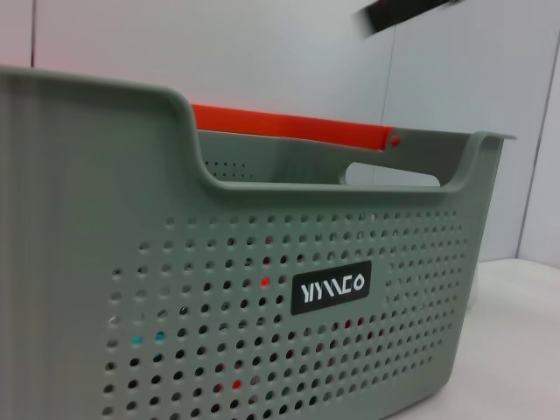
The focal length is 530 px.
At what distance from the camera does the surface at [165, 354] appear?

234mm

I'd like the distance from the camera to the surface at [283, 129].

557mm

nearer the camera? the surface at [234, 27] or the surface at [20, 184]

The surface at [20, 184]

